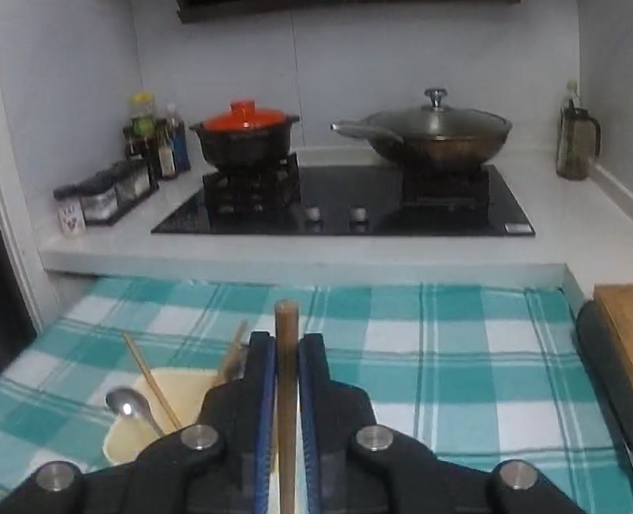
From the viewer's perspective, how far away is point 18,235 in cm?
79.1

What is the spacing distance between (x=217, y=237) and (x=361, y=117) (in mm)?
555

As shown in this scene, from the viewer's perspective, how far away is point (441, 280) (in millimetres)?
718

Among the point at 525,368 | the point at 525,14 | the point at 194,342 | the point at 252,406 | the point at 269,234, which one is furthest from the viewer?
the point at 525,14

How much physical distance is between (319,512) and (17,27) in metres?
1.012

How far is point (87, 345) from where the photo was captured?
0.649 metres

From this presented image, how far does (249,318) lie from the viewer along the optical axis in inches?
27.68

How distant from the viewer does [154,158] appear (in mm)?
1166

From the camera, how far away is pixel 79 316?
2.375 feet

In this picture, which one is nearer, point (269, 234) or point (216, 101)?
point (269, 234)

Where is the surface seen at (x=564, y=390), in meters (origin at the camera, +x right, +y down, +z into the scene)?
(0.308, 0.169, 0.503)

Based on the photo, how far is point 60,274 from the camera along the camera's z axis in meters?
0.884

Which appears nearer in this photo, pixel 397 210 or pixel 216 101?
pixel 397 210

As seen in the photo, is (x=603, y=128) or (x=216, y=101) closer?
(x=603, y=128)

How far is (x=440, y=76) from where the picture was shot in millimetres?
1094

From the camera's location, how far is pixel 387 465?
72mm

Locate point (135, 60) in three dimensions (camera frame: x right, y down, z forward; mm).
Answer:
(-510, -556, 1168)

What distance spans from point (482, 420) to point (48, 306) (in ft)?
2.838

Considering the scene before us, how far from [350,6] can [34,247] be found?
0.937m

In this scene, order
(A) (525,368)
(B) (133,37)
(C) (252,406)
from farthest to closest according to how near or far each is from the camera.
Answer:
(B) (133,37), (A) (525,368), (C) (252,406)

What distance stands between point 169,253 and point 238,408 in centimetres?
75.7

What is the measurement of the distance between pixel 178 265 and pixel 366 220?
13.91 inches

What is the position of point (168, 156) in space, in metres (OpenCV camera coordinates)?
(-0.396, -0.268, 1.186)
